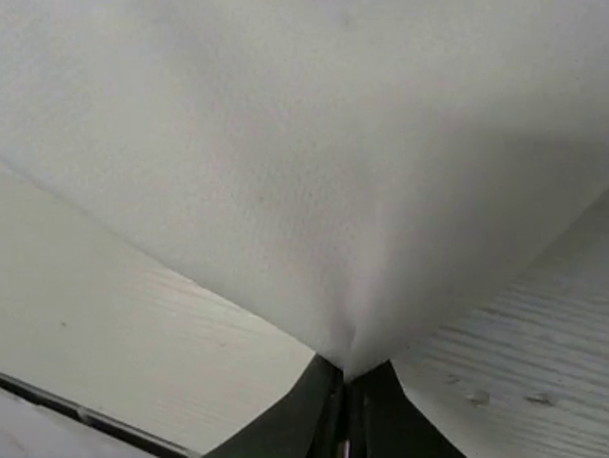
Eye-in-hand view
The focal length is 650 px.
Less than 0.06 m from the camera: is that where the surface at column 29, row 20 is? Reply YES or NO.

NO

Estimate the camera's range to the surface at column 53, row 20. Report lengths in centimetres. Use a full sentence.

The z-distance from the camera to the surface at column 53, row 20 is 13.2 cm.

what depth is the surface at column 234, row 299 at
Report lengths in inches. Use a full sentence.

The surface at column 234, row 299 sits 6.3 in from the camera.

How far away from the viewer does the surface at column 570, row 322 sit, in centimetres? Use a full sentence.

The distance between the lens and the surface at column 570, row 322 is 11.2 cm.

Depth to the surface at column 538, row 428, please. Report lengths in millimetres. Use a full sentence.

The range from the camera to the surface at column 538, row 428 is 138 mm.

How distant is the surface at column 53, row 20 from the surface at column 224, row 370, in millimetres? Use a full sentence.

A string stretched from the surface at column 224, row 370 to the surface at column 53, row 20 would measure 107 mm.

